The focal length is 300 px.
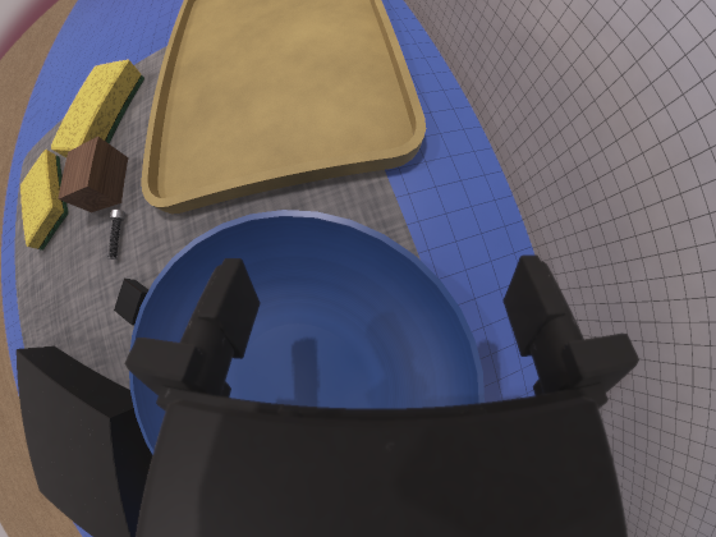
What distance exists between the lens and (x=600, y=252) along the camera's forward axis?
334 millimetres

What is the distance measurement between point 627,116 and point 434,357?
0.35 meters

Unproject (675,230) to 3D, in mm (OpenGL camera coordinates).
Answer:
(346, 40, -195)

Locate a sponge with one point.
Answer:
(99,105)

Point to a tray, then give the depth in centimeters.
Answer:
(278, 86), 19.0 centimeters

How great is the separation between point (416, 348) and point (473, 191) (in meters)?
0.11

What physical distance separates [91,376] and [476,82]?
0.71 meters

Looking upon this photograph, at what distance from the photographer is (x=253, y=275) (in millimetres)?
162

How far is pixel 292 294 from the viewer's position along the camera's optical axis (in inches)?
6.65

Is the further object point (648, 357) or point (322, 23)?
point (648, 357)

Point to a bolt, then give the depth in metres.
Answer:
(115, 232), 0.173 metres

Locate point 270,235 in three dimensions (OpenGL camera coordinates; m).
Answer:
(-0.045, 0.016, -0.148)

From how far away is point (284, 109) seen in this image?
0.19m

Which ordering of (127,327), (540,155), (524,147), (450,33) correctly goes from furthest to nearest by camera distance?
(450,33) > (524,147) > (540,155) > (127,327)

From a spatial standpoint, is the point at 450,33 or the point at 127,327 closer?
the point at 127,327

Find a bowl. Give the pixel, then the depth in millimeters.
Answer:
(321, 319), 170 millimeters

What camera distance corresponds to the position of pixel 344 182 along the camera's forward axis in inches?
7.25

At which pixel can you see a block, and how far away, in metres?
(131, 299), 0.162 metres

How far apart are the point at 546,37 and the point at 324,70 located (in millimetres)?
341

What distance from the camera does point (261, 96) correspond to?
0.19m

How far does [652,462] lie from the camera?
0.23 meters

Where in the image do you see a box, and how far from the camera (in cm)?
(100, 436), 11.8 cm

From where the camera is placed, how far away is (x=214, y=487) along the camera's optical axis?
0.04 m
